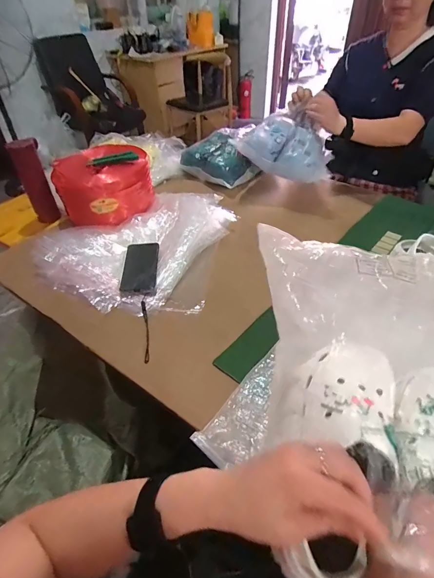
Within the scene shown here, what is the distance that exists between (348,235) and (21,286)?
0.820m

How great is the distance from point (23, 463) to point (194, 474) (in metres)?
0.494

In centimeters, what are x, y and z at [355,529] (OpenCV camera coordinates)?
(10.8, 18.8, 26.0)

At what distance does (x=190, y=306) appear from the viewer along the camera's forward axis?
725 millimetres

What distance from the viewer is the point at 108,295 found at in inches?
27.63

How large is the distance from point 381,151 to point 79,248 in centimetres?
109.8

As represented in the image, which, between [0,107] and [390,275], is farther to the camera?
[0,107]

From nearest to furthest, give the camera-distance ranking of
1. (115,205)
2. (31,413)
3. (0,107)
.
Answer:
(31,413) < (115,205) < (0,107)

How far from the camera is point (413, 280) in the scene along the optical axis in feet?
1.306

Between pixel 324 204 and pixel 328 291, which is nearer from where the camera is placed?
pixel 328 291

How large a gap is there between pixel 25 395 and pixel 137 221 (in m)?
0.475

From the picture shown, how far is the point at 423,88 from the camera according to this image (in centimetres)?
111.1

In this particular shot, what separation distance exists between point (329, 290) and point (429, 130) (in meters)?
1.672

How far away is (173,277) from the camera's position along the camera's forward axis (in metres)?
0.744

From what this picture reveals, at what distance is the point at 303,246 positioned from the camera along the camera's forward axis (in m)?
0.432

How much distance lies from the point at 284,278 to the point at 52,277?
56.1cm

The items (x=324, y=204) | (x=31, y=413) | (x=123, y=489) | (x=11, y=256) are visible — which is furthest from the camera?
(x=324, y=204)

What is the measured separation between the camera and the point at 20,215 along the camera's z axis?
38.74 inches

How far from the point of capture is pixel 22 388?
70.6 cm

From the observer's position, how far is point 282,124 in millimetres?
1003

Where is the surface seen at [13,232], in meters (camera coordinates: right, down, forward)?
(-0.566, -0.158, 0.927)

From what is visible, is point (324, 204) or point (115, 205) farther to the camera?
point (324, 204)

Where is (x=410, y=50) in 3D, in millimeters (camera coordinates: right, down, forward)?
(634, -783, 1092)
